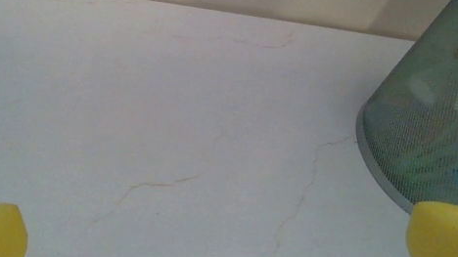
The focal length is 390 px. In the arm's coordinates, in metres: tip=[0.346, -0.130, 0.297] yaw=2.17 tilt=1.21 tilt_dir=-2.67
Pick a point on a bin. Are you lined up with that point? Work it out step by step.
Bin: at (444, 129)
Spot straight below the gripper: below the picture
Offset right in the picture ≈ 0.280 m
Offset up in the picture ≈ 0.177 m
Picture right, in the arm's axes = (cos(yaw), sin(yaw)) = (cos(2.17), sin(2.17)) = (-0.564, 0.826)
Picture up, in the arm's axes = (-sin(yaw), cos(yaw)) = (-0.826, -0.564)
Move = offset right × picture right + offset up × picture up = 0.280 × (-0.564, 0.826) + 0.177 × (-0.826, -0.564) = (-0.304, 0.131) m
New position = tip + move = (0.346, -0.130) + (-0.304, 0.131) = (0.042, 0.001) m
Length of the move = √((-0.304)² + 0.131²) = 0.331 m
Lined up (within 0.02 m)? 0.331 ≥ 0.02, so no
